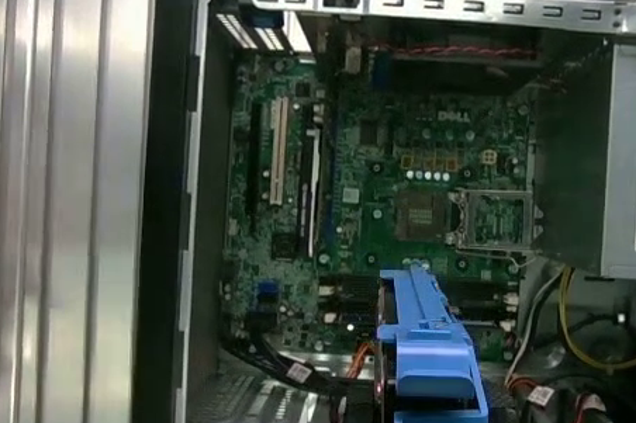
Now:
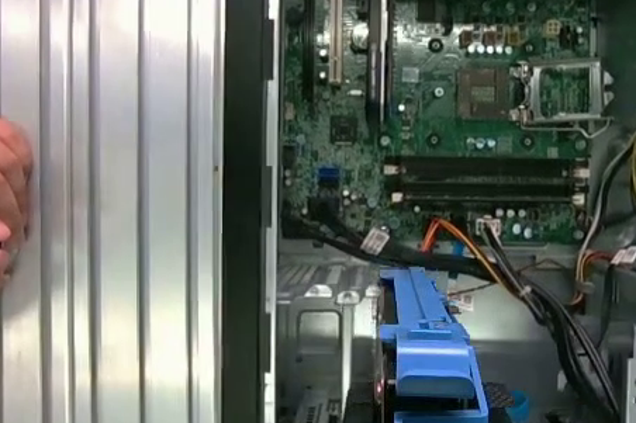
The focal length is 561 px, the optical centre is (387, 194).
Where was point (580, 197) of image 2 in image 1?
[508, 324]
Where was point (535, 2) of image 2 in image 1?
[474, 129]
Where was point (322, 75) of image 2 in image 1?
[264, 195]
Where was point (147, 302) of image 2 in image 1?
[92, 392]
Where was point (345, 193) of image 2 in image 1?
[282, 309]
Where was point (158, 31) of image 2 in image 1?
[113, 140]
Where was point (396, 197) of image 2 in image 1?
[329, 318]
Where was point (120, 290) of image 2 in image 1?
[65, 386]
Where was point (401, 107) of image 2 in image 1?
[340, 227]
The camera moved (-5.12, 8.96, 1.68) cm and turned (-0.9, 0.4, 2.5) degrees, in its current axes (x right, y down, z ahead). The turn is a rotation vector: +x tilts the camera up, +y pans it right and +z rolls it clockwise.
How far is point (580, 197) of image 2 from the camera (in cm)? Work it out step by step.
Match in image 1: (508, 324)
Lens distortion: small
Corrected for the turn = (508, 324) rotated by (0.9, -0.4, -2.5) degrees = (509, 309)
Parallax in y = 309 - 197 = 112 px
Pixels from centre = 309 - 194 = 115 px
Depth = (focal length * move down - pixels from centre * move ahead) / parallax = (561 * 8.96 - 115 * 1.68) / 112 = (5026.56 - 193.2) / 112 = 4833.36 / 112 = 43.2 cm
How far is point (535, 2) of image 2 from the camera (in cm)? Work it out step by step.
Match in image 1: (474, 129)
Lens distortion: small
Corrected for the turn = (474, 129) rotated by (0.9, -0.4, -2.5) degrees = (467, 116)
Parallax in y = 116 - 2 = 114 px
Pixels from centre = 116 - 194 = -78 px
Depth = (focal length * move down - pixels from centre * move ahead) / parallax = (561 * 8.96 - (-78) * 1.68) / 114 = (5026.56 - (-131.04)) / 114 = 5157.6 / 114 = 45.2 cm
